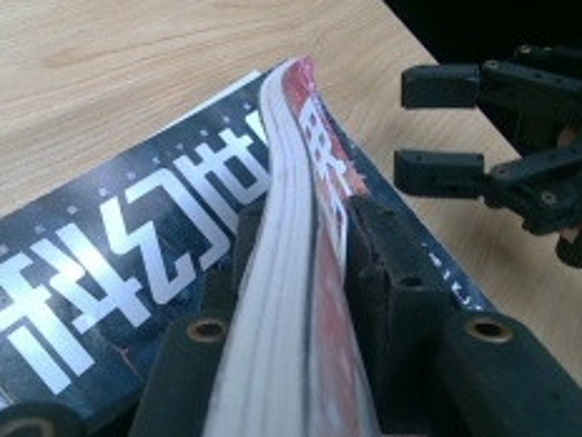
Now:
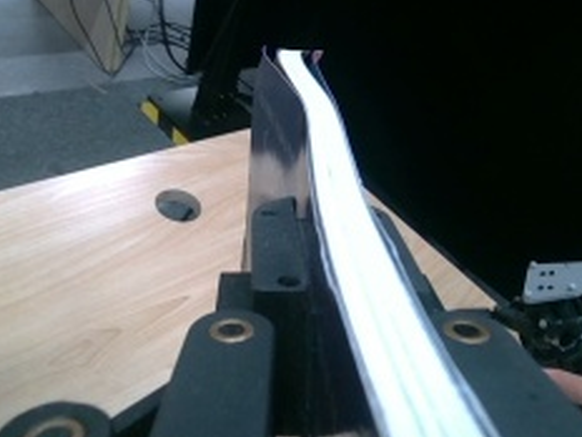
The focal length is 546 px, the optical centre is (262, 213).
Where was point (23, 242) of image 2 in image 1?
out of view
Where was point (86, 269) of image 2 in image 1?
out of view
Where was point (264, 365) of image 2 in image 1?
on the gripper
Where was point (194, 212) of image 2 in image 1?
out of view
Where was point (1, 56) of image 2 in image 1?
out of view
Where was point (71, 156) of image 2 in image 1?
out of view
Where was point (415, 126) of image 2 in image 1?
out of view
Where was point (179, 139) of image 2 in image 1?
out of view
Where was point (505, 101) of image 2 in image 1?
out of view
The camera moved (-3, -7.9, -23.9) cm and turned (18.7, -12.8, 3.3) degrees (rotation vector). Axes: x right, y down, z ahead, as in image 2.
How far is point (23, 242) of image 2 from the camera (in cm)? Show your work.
Match in image 1: out of view, so can't triangulate
Estimated depth ≈ 48.2 cm
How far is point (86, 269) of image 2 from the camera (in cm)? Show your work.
Match in image 1: out of view, so can't triangulate
Estimated depth ≈ 48.2 cm
